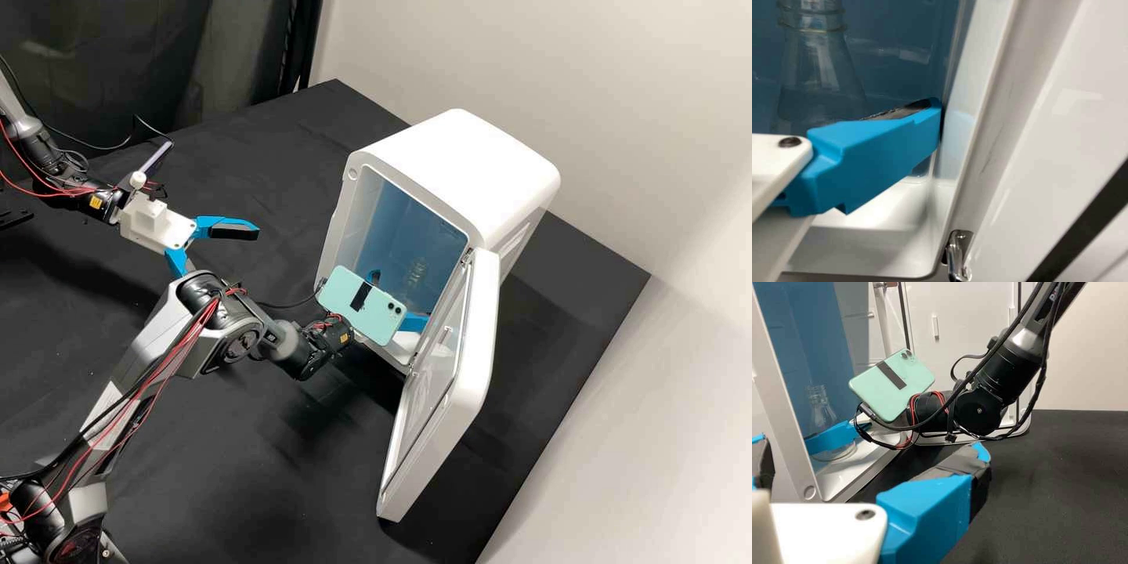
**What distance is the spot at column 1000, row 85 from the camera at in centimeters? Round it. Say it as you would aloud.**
Eight centimetres.

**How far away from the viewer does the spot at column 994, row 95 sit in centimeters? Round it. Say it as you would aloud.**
Eight centimetres.

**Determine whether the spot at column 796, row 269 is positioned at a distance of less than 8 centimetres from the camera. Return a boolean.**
False

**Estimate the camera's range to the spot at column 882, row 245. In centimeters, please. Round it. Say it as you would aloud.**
Seventeen centimetres.

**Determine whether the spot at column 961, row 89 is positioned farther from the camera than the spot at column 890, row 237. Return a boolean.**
False

